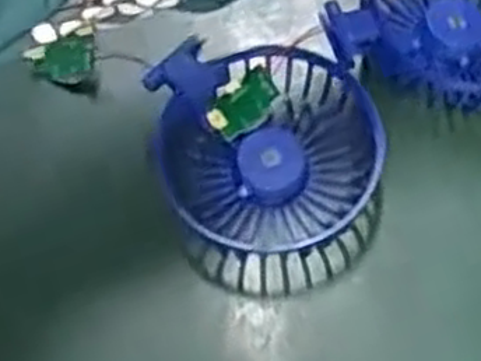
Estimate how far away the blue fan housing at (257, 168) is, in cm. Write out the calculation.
Edges: (158, 143), (385, 143)
True span: about 9.6 cm
Span in pixels = 385 - 158 = 227 px
Focal length: about 970 px
Depth = focal length * true span / span in pixels = 970 * 9.6 / 227 = 41.0 cm
